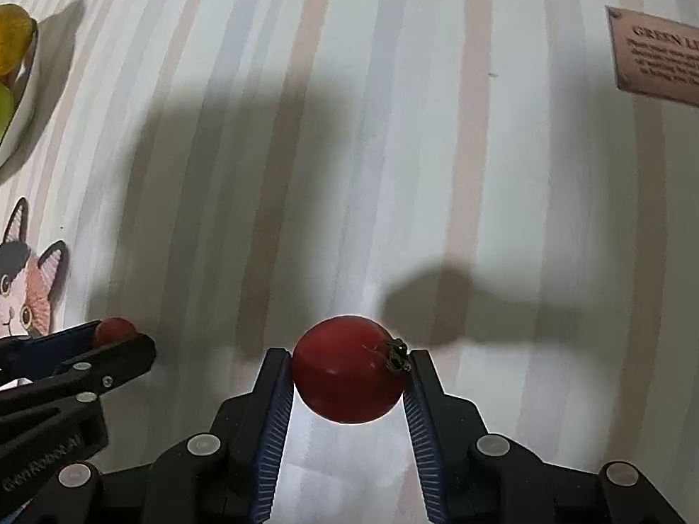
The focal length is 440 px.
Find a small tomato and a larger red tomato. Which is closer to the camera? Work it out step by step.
Small tomato: at (115, 330), depth ≈ 18.5 cm
Larger red tomato: at (347, 377), depth ≈ 11.0 cm
Comparison: 11.0 < 18.5
Closer to the camera: larger red tomato
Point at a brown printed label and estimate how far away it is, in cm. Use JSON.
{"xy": [676, 61], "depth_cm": 14.7}
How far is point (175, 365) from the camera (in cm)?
19.2
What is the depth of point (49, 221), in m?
0.234
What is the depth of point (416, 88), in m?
0.179
